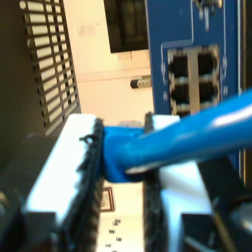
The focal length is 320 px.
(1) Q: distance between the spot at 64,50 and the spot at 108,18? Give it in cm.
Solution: 205.6
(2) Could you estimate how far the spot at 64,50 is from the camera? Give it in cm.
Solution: 53.2
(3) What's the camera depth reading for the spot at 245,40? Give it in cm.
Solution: 15.0
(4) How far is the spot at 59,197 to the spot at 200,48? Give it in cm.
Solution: 12.1
